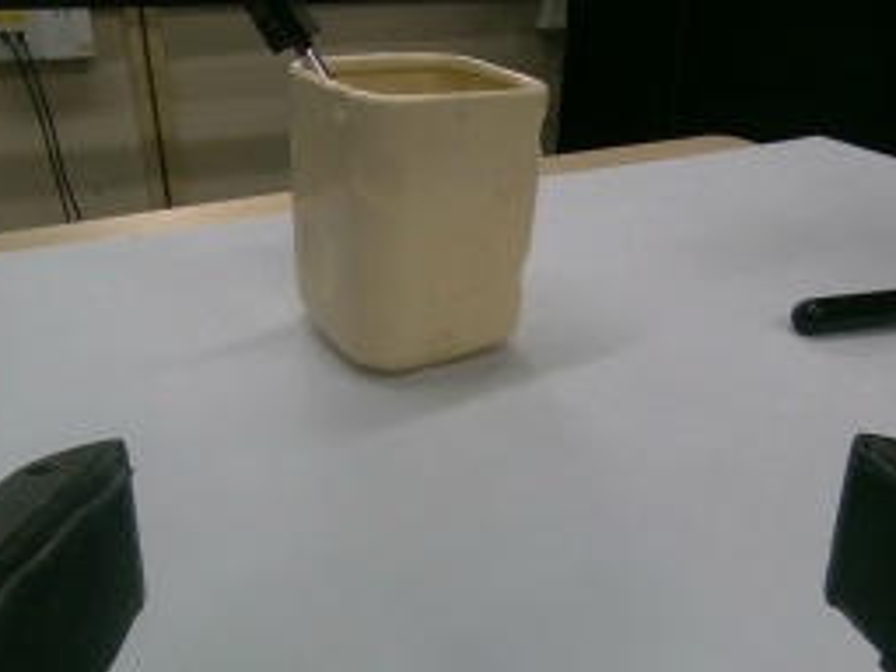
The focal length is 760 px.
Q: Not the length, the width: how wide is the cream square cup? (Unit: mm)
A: 94
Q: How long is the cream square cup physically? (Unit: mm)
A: 135
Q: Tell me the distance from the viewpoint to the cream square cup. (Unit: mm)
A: 253
